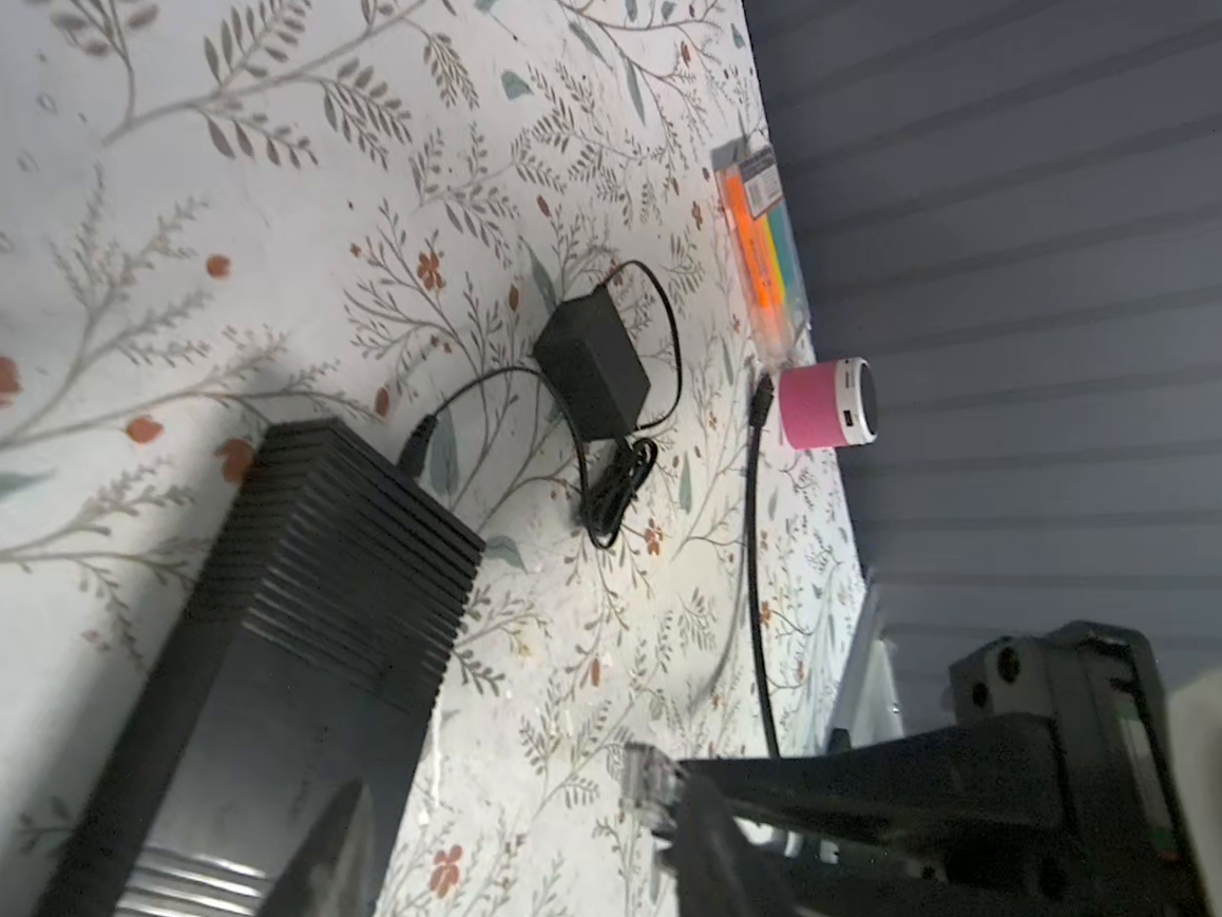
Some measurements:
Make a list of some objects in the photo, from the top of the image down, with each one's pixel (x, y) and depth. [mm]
colorful marker pack: [755, 212], 497 mm
black power adapter: [595, 377], 286 mm
pink cylindrical speaker: [827, 404], 528 mm
black cable: [604, 505], 312 mm

